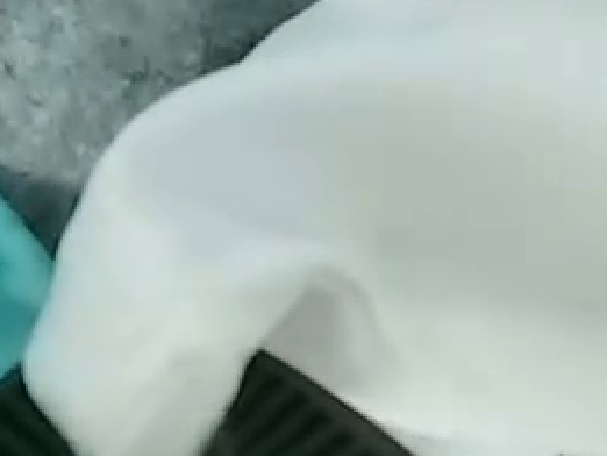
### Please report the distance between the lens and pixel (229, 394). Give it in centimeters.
About 11.5 cm.

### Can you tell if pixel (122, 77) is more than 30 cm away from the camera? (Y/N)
N

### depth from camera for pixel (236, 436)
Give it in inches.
Roughly 4.3 in from the viewpoint.

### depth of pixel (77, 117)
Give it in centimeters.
The camera is 14.6 cm from pixel (77, 117).

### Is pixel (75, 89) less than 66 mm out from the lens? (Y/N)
N

